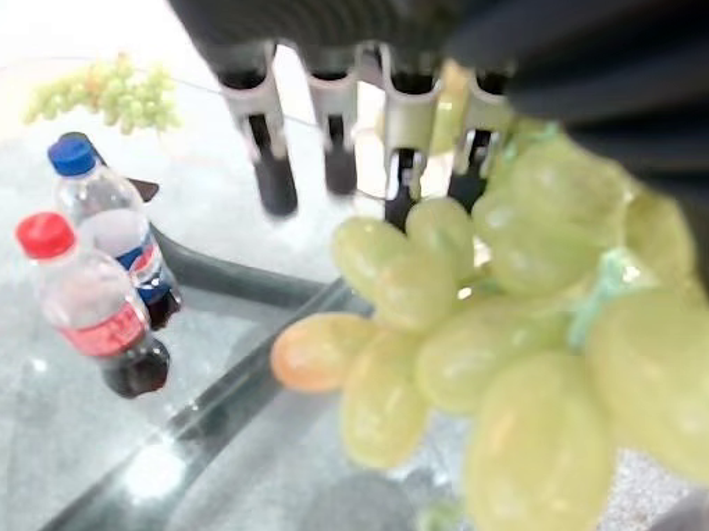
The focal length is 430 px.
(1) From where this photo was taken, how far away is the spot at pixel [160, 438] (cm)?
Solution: About 41.2 centimeters.
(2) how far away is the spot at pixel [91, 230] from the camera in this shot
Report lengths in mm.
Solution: It's roughly 369 millimeters from the lens.
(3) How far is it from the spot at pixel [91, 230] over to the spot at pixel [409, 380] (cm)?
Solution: They're about 35.3 centimeters apart.
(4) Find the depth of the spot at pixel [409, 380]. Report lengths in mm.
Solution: The camera is 108 millimeters from the spot at pixel [409, 380].
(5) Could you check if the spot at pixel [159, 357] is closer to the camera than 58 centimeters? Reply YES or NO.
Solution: YES
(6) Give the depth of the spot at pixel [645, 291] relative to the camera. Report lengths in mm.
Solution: The depth is 69 millimeters.
